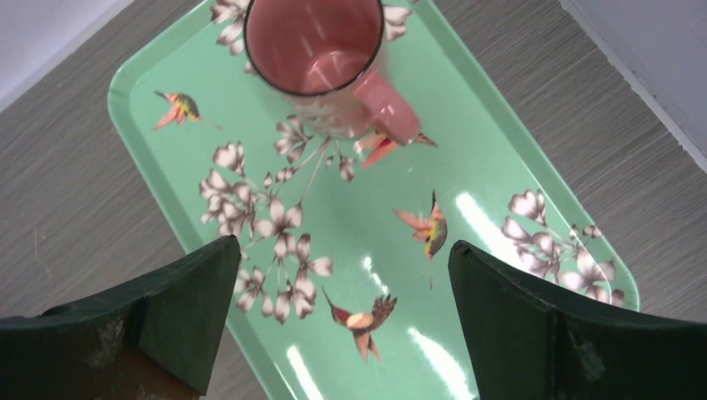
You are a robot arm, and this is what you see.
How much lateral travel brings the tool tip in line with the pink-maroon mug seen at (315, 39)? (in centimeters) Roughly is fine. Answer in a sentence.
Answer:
The off-center distance of the pink-maroon mug seen at (315, 39) from the gripper centerline is 2 cm to the left.
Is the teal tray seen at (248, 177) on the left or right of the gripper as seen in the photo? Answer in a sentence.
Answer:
The teal tray seen at (248, 177) is positioned to the gripper's left.
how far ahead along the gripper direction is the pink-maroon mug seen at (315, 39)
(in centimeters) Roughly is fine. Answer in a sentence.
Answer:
The approach depth from the fingertips to the pink-maroon mug seen at (315, 39) is about 20 cm.
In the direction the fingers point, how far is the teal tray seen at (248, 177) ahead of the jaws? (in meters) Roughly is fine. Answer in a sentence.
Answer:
Counting only the direction the gripper points, the teal tray seen at (248, 177) is ahead of the jaw tips by 0.16 m.
